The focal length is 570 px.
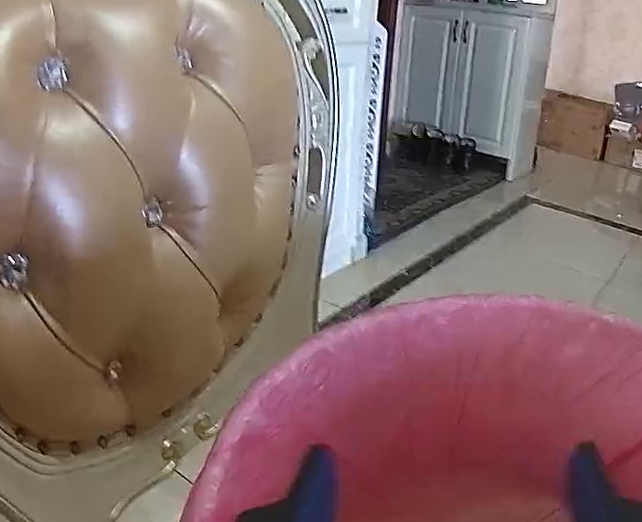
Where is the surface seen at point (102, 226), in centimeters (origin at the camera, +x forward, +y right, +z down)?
(39.7, -16.0, -2.7)

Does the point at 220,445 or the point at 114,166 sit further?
the point at 114,166

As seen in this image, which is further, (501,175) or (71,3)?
(501,175)

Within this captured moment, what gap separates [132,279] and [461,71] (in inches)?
117.02

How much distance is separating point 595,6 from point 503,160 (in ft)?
5.394

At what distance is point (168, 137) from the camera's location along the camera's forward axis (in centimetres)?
43.8

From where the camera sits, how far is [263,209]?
1.815 ft

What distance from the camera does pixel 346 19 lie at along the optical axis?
1664 millimetres

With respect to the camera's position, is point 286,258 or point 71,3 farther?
point 286,258

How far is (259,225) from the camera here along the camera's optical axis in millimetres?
546

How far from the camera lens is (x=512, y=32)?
278.1 centimetres

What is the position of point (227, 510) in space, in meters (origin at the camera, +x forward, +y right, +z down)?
(0.162, -0.031, 0.074)

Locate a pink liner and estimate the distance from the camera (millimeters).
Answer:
(483,376), 261 millimeters

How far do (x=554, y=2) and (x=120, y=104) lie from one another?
124.47 inches

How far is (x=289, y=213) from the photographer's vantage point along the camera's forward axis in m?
0.605

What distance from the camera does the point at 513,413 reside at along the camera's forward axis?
267 mm

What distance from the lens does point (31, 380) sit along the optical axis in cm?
36.9

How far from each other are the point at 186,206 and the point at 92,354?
139 millimetres
